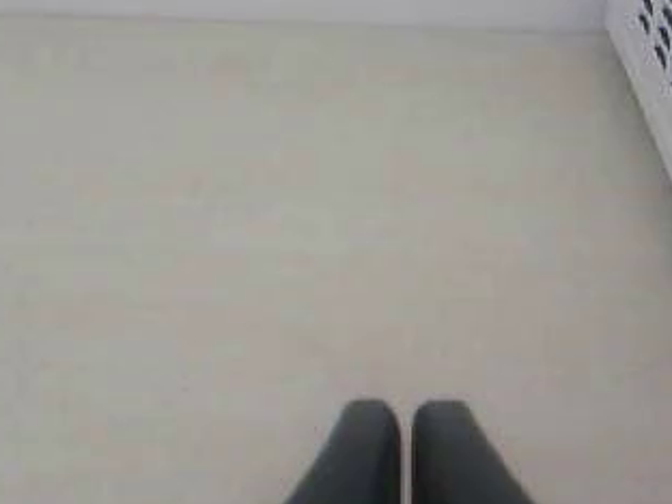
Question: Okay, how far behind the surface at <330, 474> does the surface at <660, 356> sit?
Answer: by 331 millimeters

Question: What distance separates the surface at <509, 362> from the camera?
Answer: About 426 millimeters.

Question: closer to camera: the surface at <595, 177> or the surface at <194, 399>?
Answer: I'd say the surface at <194, 399>.

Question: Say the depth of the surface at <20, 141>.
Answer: About 577 millimeters from the camera.

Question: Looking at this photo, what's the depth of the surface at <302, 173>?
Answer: The surface at <302, 173> sits about 549 millimeters away.

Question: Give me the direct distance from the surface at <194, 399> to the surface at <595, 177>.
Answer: I'd say 247 millimeters.

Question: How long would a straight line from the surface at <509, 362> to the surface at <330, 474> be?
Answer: ~338 millimeters

